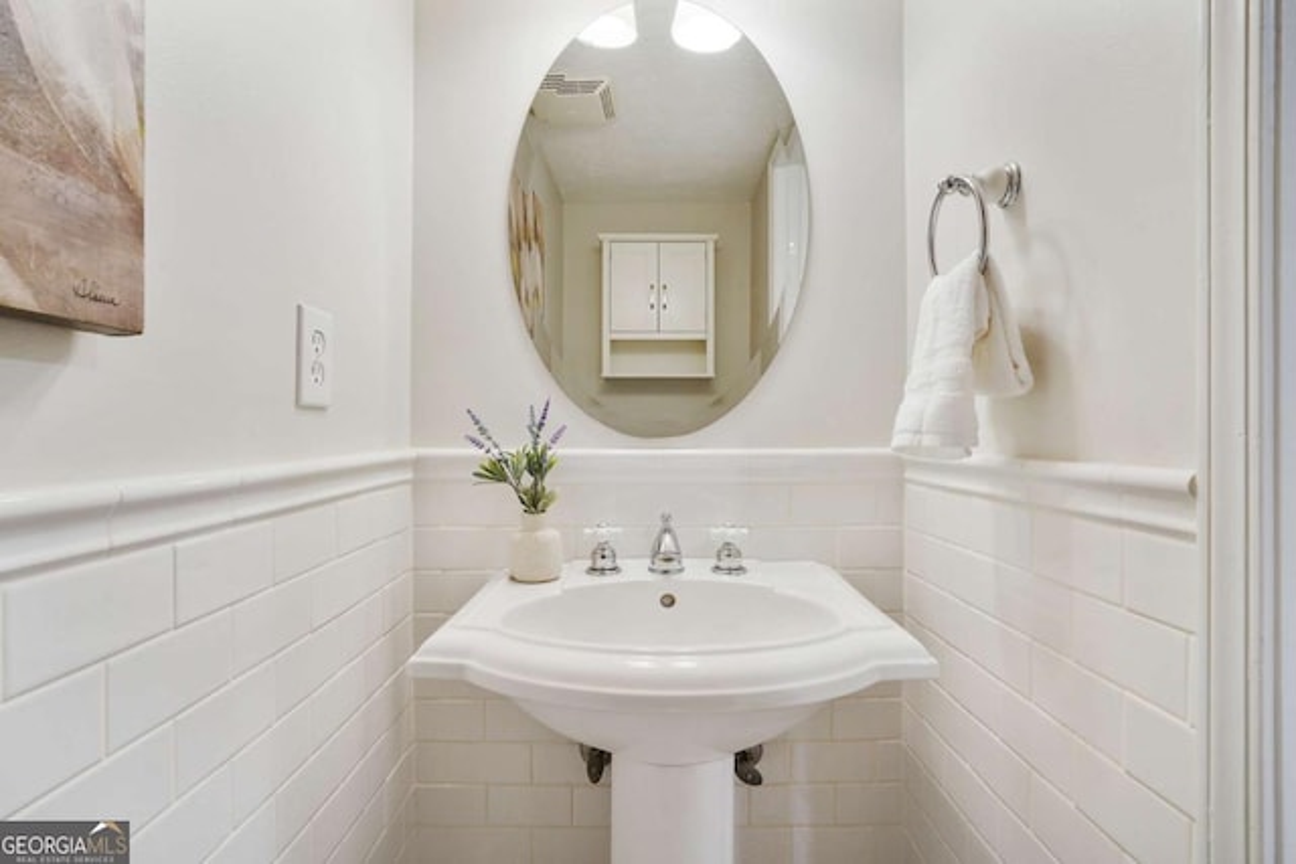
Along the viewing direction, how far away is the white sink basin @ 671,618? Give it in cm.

Looks like 115.7 centimeters.

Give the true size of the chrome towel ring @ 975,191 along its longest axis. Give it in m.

Roughly 0.161 meters at its longest.

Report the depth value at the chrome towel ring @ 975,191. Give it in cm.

Approximately 94.0 centimeters.

